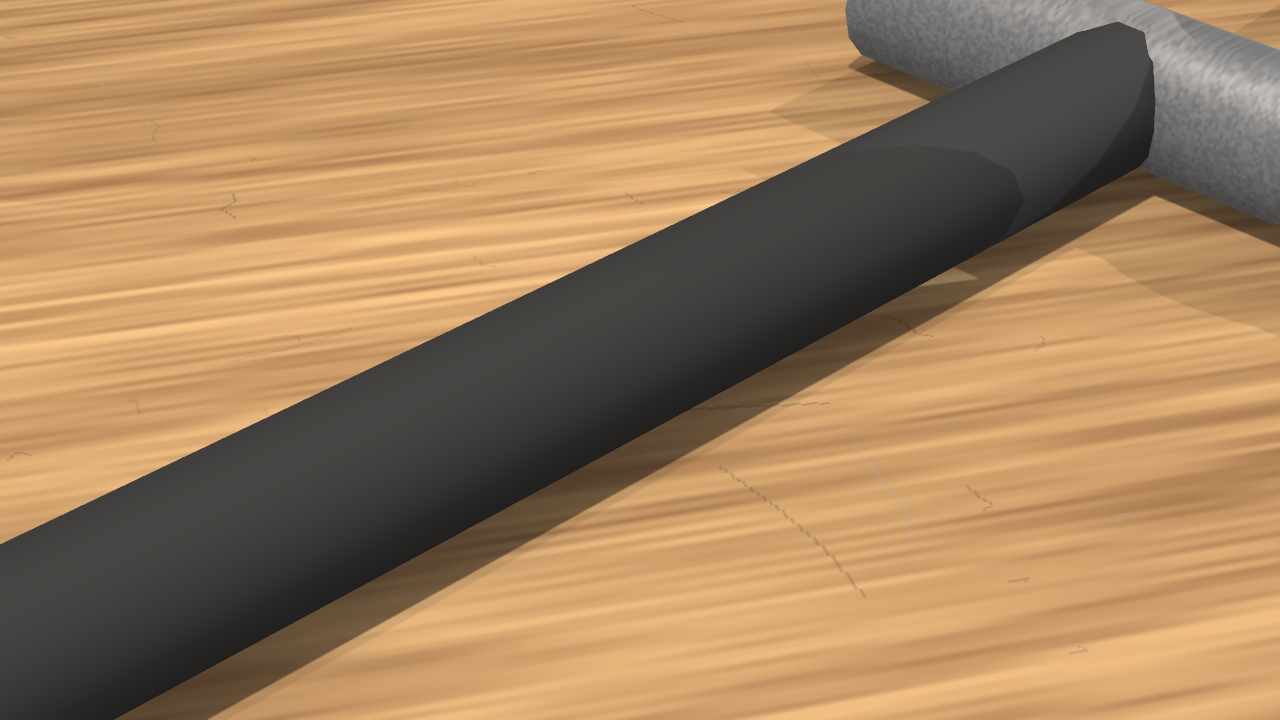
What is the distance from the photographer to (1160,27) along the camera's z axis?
0.436 meters

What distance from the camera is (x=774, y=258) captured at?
1.234 ft

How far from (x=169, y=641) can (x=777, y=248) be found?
4.39 inches

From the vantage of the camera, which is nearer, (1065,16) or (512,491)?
(512,491)

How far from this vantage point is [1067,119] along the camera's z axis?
0.417 meters

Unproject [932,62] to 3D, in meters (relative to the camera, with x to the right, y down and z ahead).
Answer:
(0.052, -0.052, 0.463)

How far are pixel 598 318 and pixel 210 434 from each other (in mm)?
61

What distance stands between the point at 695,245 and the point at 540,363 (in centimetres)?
3.6

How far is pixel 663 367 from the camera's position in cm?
36.2

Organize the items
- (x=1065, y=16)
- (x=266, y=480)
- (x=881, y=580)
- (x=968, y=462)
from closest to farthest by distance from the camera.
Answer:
(x=266, y=480) < (x=881, y=580) < (x=968, y=462) < (x=1065, y=16)

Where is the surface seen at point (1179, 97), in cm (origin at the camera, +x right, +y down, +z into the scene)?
(8.8, -4.3, 42.8)

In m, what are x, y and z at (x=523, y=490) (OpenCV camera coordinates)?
(-0.016, 0.017, 0.351)

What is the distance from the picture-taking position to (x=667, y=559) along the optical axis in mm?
352

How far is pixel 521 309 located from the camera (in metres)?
0.357

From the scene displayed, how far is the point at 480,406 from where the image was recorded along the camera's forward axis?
342 mm

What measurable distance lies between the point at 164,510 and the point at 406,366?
0.139 ft

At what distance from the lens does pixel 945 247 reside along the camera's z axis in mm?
400

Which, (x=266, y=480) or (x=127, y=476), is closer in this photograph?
(x=266, y=480)

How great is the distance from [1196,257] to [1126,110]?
26 millimetres

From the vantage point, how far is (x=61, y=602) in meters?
0.304

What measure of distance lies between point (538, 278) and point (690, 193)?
0.124 ft

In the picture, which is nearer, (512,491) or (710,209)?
(512,491)

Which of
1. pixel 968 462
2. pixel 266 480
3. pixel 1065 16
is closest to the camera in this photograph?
pixel 266 480
